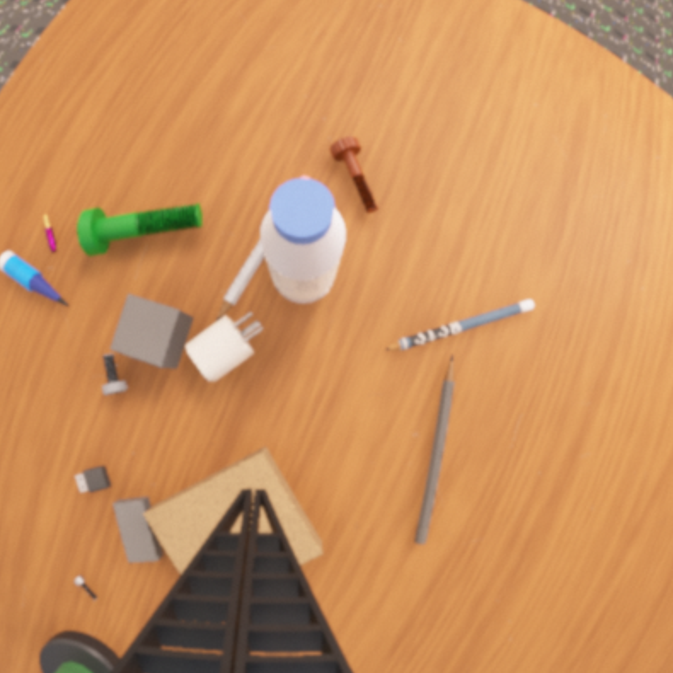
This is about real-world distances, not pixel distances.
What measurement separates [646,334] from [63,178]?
0.551 meters

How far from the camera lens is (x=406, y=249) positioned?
0.346 m

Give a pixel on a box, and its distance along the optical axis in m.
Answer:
(213, 498), 0.291 m

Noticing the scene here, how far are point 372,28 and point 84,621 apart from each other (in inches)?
24.11

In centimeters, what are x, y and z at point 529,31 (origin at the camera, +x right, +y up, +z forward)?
(21.1, 33.1, 38.1)

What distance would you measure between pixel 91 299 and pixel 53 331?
0.044 meters

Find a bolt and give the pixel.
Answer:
(111, 377)

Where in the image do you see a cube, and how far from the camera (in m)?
(152, 333), 0.287 m

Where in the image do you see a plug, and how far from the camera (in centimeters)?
[222, 346], 29.6 centimeters

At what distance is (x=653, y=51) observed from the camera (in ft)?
4.407

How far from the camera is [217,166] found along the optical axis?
0.342m

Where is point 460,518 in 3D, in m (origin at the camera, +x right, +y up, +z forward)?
(0.101, -0.144, 0.330)

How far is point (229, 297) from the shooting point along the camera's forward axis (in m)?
0.324

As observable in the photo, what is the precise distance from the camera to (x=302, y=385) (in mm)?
331

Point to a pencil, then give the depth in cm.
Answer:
(437, 455), 32.4 cm

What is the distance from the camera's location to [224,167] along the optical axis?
0.343m

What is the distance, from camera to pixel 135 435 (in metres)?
0.319

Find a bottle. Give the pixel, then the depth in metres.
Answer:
(302,225), 0.204 metres

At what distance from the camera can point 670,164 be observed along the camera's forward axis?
379 mm
